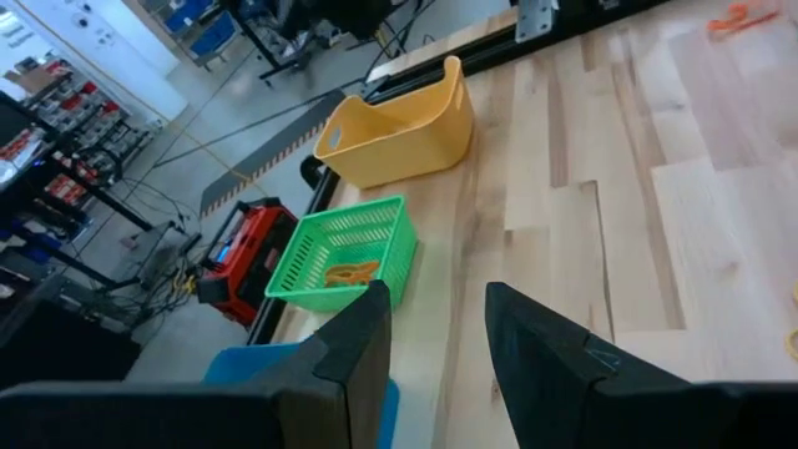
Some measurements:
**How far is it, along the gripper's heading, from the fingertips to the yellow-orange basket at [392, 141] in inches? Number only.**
14.9

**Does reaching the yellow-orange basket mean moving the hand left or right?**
left

